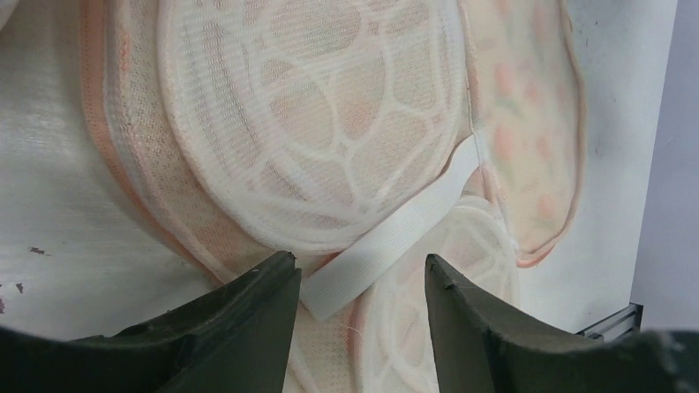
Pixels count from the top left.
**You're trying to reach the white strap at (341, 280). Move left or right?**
Left

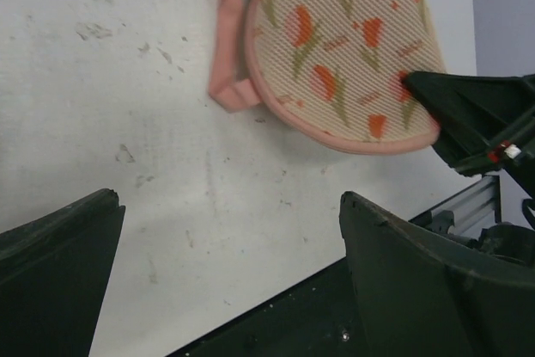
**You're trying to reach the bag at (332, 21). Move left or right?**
Right

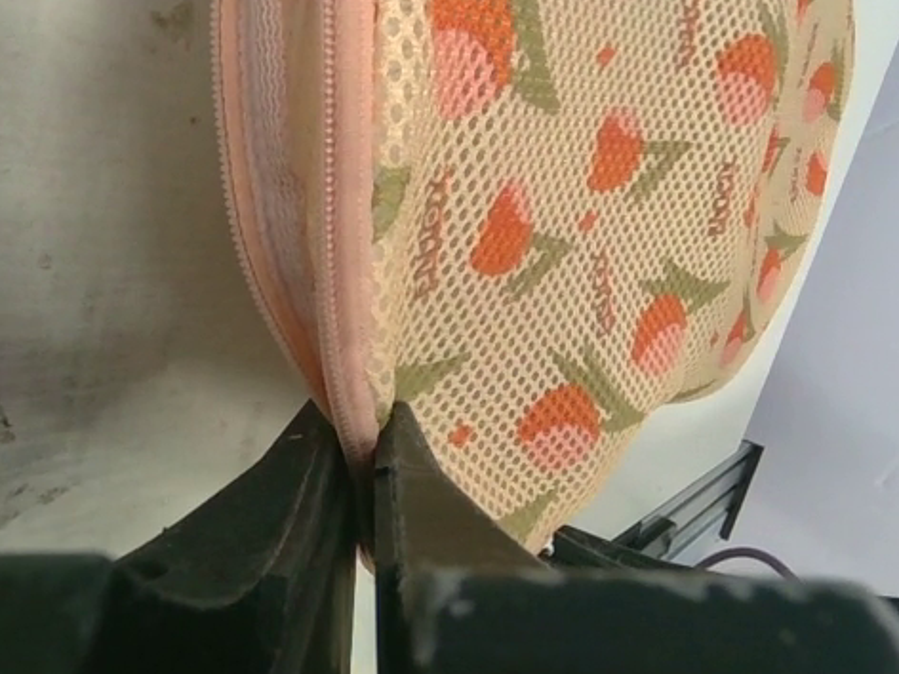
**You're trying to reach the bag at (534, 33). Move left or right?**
Right

